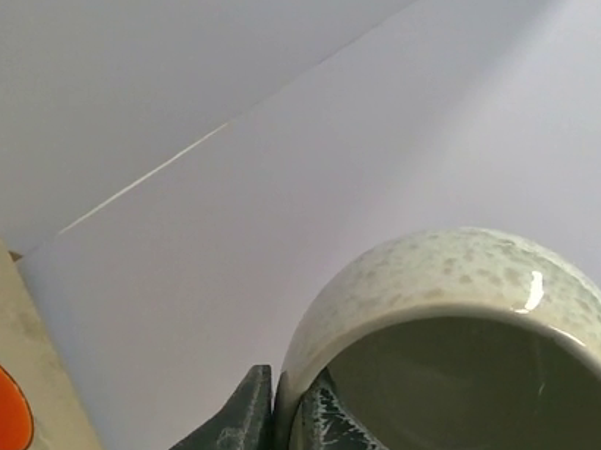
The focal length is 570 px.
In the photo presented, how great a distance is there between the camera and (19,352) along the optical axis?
653mm

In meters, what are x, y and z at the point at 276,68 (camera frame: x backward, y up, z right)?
(-0.854, 0.226, -0.034)

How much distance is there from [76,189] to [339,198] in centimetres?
36.4

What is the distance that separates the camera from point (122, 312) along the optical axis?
0.790m

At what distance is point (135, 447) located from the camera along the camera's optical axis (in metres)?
0.715

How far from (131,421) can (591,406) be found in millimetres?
697

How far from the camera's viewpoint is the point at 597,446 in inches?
5.10

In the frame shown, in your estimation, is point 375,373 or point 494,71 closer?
point 375,373

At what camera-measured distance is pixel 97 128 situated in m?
0.743

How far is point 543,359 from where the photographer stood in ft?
0.491

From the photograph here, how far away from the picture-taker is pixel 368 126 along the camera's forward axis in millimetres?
829

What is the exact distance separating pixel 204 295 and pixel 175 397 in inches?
5.56

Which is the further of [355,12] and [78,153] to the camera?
[355,12]

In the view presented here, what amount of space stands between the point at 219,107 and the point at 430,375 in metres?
0.732

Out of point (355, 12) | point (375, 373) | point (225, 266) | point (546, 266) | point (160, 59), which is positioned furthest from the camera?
point (355, 12)

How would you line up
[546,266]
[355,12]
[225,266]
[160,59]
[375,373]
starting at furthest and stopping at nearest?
[355,12] > [225,266] > [160,59] > [375,373] > [546,266]

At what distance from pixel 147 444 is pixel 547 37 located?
78.5 cm

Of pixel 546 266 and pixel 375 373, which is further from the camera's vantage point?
pixel 375 373

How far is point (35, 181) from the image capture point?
29.60 inches

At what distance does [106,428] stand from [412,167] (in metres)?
0.538

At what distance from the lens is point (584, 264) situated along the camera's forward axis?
69.5cm

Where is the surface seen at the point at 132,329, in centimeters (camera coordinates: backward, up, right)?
(-77.8, -14.3, -22.9)

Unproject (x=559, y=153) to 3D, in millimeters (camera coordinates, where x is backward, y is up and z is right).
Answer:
(-755, 95, 345)
